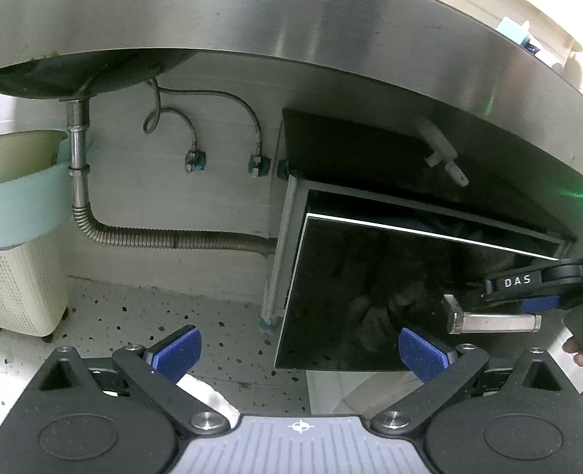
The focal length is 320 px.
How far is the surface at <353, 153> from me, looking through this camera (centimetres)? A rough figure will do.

approximately 41 cm

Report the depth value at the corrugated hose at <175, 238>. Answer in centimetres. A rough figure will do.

approximately 59 cm

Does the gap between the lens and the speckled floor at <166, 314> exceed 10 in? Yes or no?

yes

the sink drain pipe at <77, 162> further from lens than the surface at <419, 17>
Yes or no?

yes

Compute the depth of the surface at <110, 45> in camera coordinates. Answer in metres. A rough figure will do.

approximately 0.16 m

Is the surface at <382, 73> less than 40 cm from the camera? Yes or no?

yes

